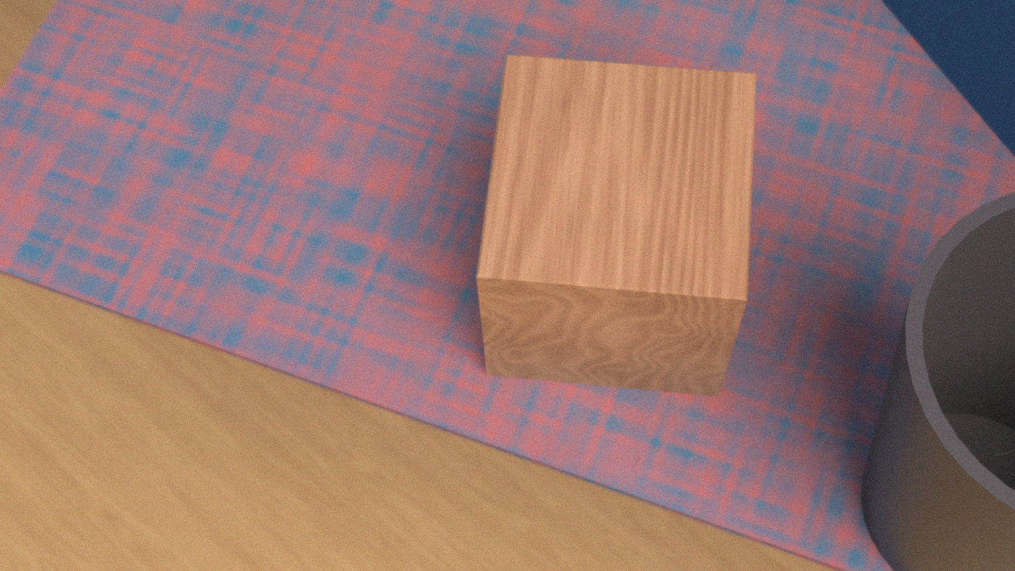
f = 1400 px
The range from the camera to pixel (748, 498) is 33.3 centimeters.
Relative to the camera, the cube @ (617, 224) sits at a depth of 30.1 centimeters.
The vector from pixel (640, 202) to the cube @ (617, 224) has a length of 0.7 centimeters.
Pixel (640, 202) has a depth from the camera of 30.3 centimeters.
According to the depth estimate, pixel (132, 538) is 107.8 centimeters from the camera.
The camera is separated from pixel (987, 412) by 33.3 centimeters.
